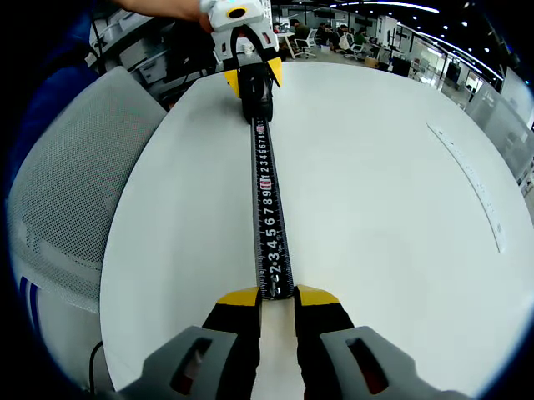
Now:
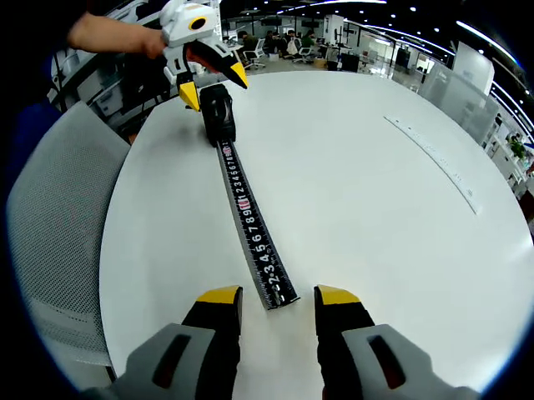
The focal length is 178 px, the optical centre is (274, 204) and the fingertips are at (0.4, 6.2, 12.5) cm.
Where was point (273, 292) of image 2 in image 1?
[270, 282]
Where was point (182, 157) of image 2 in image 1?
[217, 129]
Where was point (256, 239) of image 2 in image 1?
[269, 222]
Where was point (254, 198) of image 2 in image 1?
[278, 181]
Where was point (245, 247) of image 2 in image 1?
[256, 229]
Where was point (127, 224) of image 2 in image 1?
[149, 186]
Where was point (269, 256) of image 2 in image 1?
[278, 243]
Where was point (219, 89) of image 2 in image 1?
[260, 68]
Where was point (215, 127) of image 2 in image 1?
[252, 103]
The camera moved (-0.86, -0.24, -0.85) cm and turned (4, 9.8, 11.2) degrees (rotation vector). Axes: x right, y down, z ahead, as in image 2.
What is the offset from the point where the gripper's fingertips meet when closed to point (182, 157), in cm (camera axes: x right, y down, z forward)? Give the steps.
Match in image 1: (217, 129)
Lens distortion: too large to triangulate
Estimated depth ~ 24.5 cm
Right of the camera ~ -14.4 cm
Down from the camera ~ -7.3 cm
From the fingertips = (right, down, depth) - fingertips = (-14.4, -7.3, 24.5) - (0.4, 6.2, 12.5) = (-14.8, -13.5, 12.0) cm
Between the fingers? no
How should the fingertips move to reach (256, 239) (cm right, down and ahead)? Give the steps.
Match in image 1: (269, 222)
Lens distortion: small
Without the rotation = (269, 222) rotated by (-4, -9.8, -11.2) degrees = (243, 239)
Disparity in x = 243 - 256 = -13 px
Pixels from centre = 243 - 274 = -31 px
Depth = (focal length * move right - pixels from centre * move ahead) / disparity = (178 * (-0.86) - (-31) * (-0.85)) / (-13) = (-153.08 - 26.35) / (-13) = -179.43 / (-13) = 13.8 cm
Right of the camera = (x - centre x) * depth / focal length = (256 - 274) * 13.8 / 178 = -1.4 cm
Down from the camera = (y - centre y) * depth / focal length = (239 - 204) * 13.8 / 178 = 2.7 cm
From the fingertips = (right, down, depth) - fingertips = (-1.4, 2.7, 13.8) - (0.4, 6.2, 12.5) = (-1.8, -3.5, 1.3) cm
Between the fingers? no
